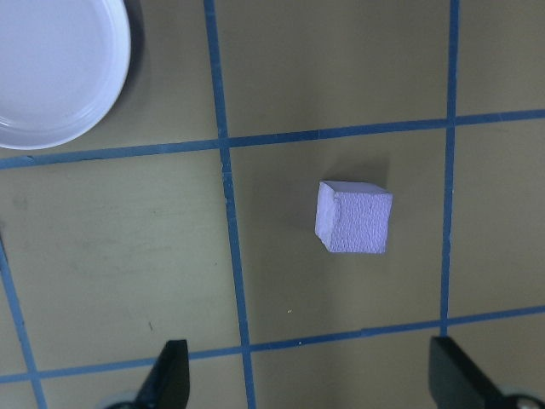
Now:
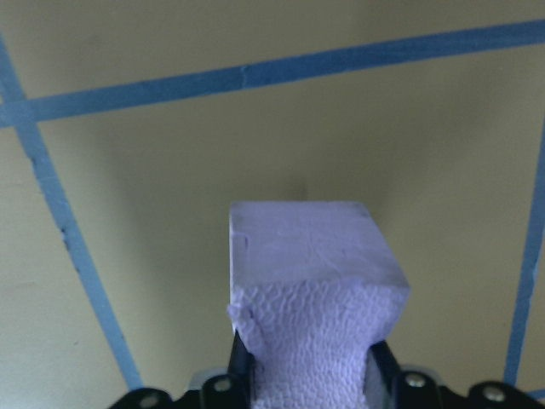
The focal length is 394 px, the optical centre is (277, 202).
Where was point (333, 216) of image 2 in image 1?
[356, 189]
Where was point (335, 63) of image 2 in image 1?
[356, 131]
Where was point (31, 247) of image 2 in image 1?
[209, 207]
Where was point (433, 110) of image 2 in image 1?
[396, 153]
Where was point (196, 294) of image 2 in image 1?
[282, 238]
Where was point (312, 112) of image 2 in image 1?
[345, 151]
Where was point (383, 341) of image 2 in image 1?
on the gripper
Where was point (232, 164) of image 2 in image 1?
[308, 172]
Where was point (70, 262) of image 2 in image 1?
[225, 216]
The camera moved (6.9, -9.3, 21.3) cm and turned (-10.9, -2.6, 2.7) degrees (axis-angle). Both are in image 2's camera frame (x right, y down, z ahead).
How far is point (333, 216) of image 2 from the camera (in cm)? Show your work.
In image 1: (356, 189)
Lens distortion: small
Without the rotation = (356, 189) rotated by (10.9, 2.6, -2.7) degrees = (375, 108)
Shift in y = 108 - 216 = -108 px
Pixels from centre = 108 - 202 = -94 px
Depth = (focal length · move down - pixels from centre · move ahead) / shift = (394 · (-9.3) - (-94) · 21.3) / (-108) = (-3664.2 - (-2002.2)) / (-108) = -1662 / (-108) = 15.4 cm
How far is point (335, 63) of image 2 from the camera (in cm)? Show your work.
In image 1: (356, 131)
Lens distortion: small
Without the rotation = (356, 131) rotated by (10.9, 2.6, -2.7) degrees = (374, 44)
Shift in x = 374 - 335 = 39 px
Pixels from centre = 374 - 277 = 97 px
Depth = (focal length · move right - pixels from centre · move ahead) / shift = (394 · 6.9 - 97 · 21.3) / 39 = (2718.6 - 2066.1) / 39 = 652.5 / 39 = 16.7 cm
